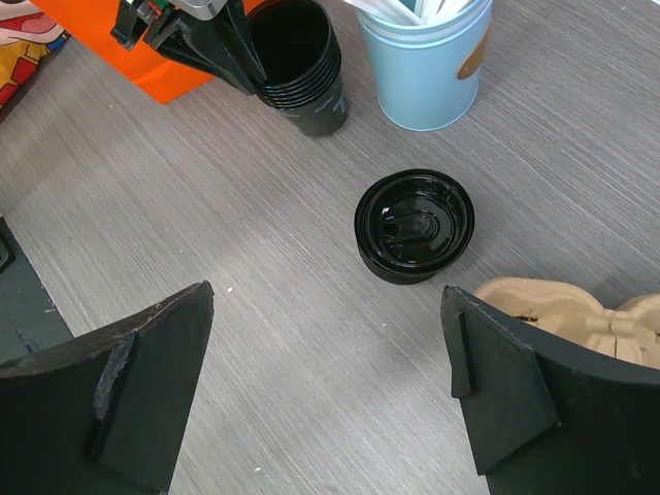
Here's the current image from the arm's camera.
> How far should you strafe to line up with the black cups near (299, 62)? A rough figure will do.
1in left
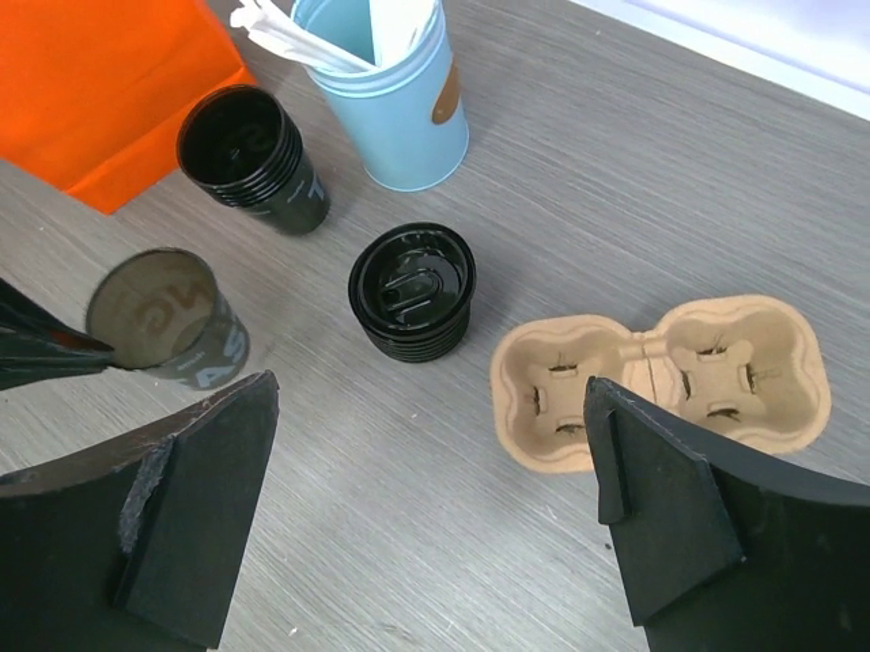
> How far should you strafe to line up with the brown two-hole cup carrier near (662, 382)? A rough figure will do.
6in right
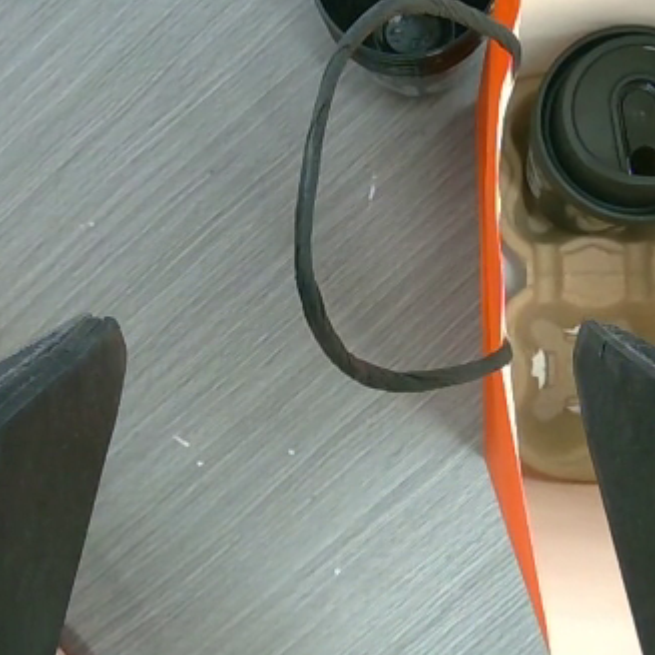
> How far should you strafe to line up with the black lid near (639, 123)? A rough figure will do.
5in right
